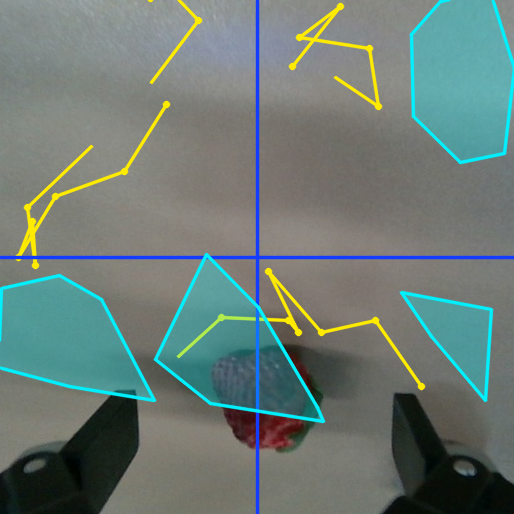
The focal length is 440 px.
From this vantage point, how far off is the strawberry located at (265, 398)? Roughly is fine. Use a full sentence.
By my estimate, the strawberry located at (265, 398) is 14 cm from the camera.

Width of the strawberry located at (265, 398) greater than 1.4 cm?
yep

